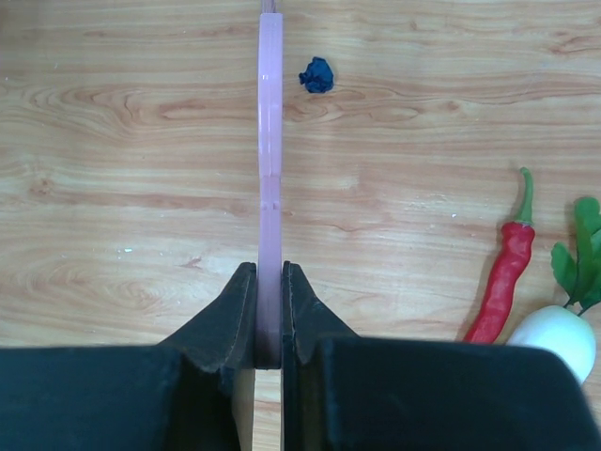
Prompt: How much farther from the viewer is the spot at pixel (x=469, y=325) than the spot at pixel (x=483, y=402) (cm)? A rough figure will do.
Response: About 36 centimetres further away.

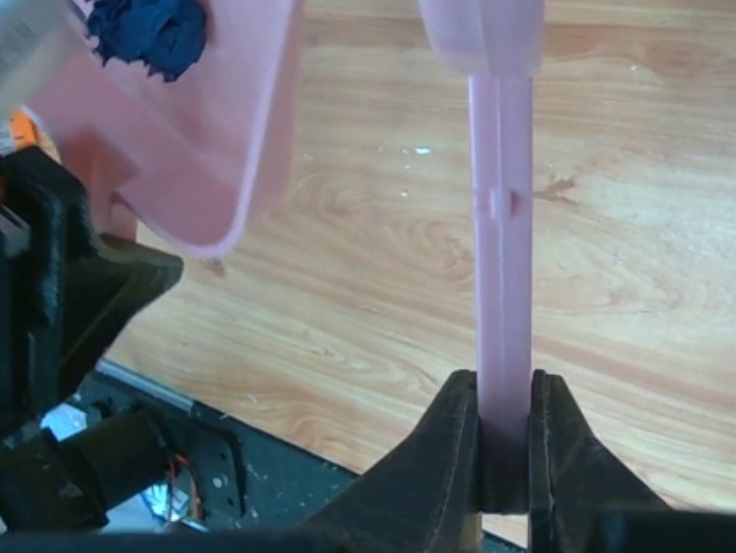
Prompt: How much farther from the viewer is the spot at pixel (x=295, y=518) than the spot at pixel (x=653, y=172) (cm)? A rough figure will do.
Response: About 25 centimetres further away.

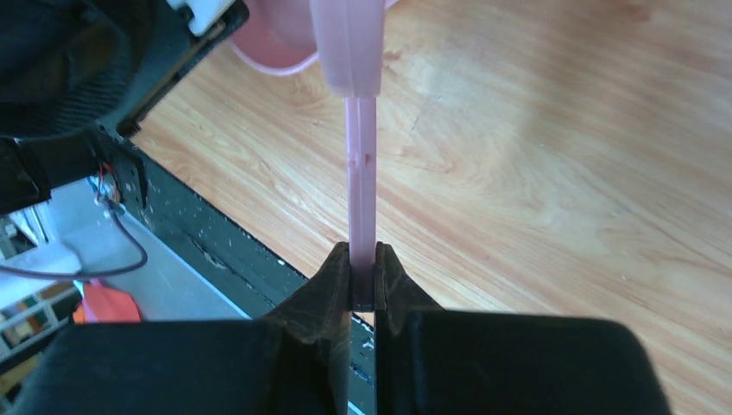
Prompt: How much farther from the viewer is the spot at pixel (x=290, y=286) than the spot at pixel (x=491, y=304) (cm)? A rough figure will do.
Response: About 12 centimetres further away.

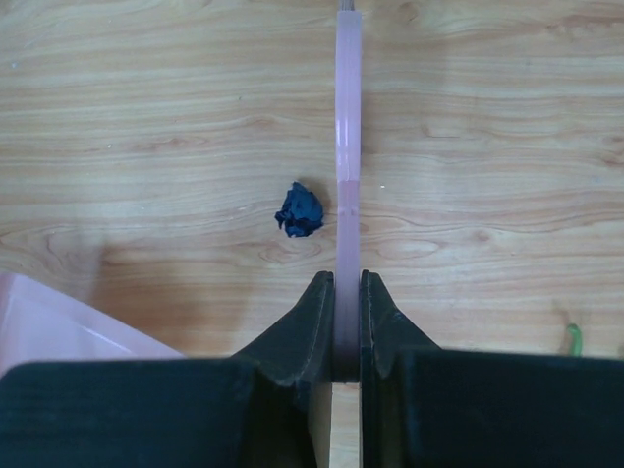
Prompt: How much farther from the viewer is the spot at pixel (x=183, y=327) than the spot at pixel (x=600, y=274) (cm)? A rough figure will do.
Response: About 6 centimetres further away.

